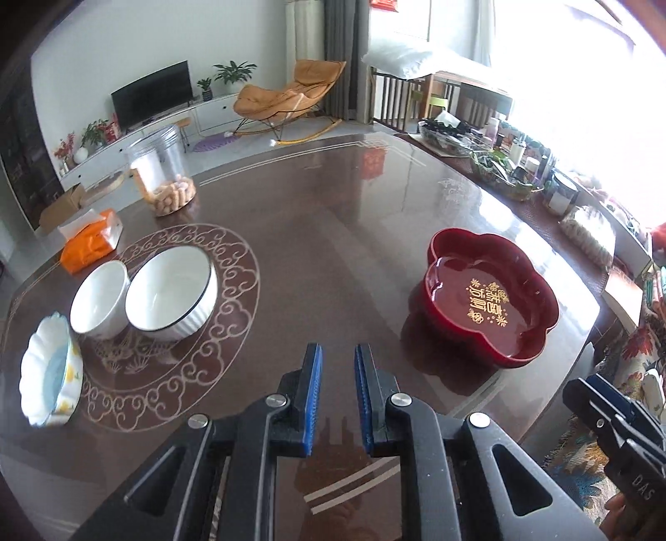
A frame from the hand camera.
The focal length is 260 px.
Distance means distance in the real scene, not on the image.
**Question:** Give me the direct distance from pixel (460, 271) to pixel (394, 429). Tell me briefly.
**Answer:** roughly 267 mm

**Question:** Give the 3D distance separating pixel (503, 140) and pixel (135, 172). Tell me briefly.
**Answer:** approx 1119 mm

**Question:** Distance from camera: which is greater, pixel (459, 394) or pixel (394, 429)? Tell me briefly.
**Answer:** Pixel (459, 394).

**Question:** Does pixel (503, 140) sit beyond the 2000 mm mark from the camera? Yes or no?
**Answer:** no

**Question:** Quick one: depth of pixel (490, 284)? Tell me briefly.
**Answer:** Looks like 278 mm.

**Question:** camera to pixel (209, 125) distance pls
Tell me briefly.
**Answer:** That's 2000 mm.

